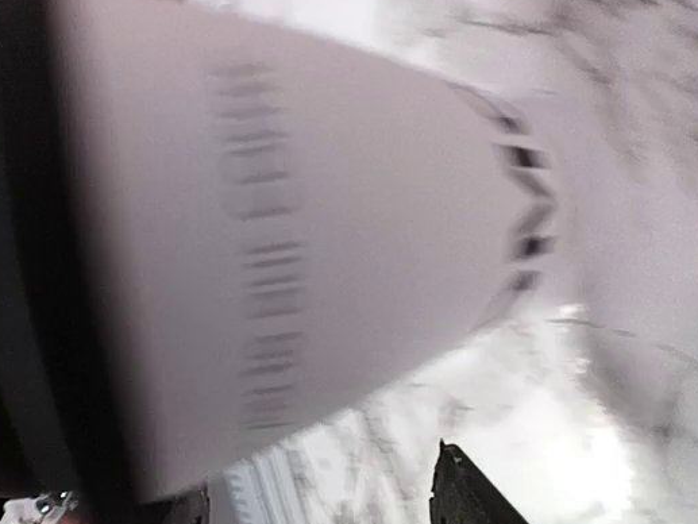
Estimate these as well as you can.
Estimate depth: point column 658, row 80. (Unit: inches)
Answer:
3.2 in
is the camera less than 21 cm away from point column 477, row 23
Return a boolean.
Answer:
True
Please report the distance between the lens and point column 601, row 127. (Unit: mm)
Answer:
96 mm
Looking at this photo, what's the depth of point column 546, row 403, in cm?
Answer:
11.6 cm
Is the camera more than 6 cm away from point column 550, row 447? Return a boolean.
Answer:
True
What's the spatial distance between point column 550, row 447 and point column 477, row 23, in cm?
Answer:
12.1 cm
